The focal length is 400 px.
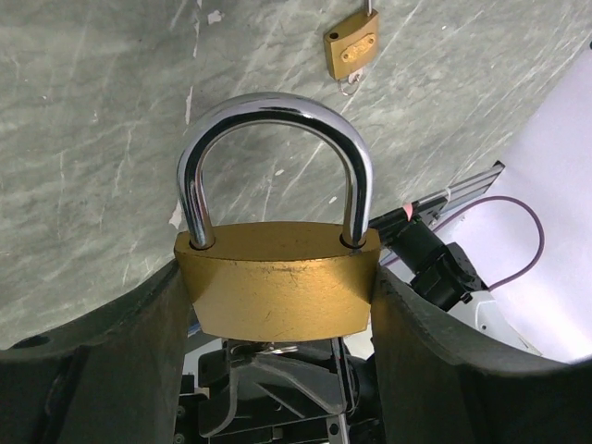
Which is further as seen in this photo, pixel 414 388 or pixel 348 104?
pixel 348 104

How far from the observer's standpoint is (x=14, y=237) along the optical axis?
0.705 ft

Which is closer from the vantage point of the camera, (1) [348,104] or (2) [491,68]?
(1) [348,104]

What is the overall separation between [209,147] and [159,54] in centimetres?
11.4

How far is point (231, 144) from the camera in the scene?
264 mm

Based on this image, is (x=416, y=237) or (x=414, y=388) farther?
(x=416, y=237)

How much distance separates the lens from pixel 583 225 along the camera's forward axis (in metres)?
0.669

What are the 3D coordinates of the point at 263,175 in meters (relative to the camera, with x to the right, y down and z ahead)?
(-0.025, -0.036, 0.309)

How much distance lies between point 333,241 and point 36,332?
25.9 centimetres

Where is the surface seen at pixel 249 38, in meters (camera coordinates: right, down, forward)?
(-0.025, -0.098, 0.213)

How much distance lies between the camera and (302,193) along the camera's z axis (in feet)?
1.198

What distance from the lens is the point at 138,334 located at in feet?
0.292

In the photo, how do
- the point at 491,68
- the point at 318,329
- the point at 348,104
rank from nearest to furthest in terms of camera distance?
the point at 318,329
the point at 348,104
the point at 491,68

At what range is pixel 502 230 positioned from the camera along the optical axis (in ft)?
2.579

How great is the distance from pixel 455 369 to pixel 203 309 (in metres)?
0.088

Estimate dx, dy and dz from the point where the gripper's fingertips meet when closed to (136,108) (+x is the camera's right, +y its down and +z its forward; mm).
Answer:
(-77, -76, 54)

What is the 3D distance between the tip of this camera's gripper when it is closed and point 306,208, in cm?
24.3

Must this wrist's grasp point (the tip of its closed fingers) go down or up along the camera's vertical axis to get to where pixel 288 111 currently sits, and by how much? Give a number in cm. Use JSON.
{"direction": "up", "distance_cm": 4.5}

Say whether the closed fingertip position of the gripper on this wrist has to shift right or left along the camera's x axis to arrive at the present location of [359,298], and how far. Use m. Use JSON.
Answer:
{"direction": "right", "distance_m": 0.024}

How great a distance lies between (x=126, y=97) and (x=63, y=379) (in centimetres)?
16.6

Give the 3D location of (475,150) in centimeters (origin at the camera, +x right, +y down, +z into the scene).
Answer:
(26.3, -10.5, 57.8)

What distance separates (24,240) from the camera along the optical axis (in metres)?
0.220

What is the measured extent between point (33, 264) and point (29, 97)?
11.1 cm

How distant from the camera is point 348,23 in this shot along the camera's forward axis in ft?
0.794

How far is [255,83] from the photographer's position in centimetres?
23.8

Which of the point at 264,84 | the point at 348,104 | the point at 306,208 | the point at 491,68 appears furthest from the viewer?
the point at 491,68

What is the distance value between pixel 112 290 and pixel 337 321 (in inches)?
8.96
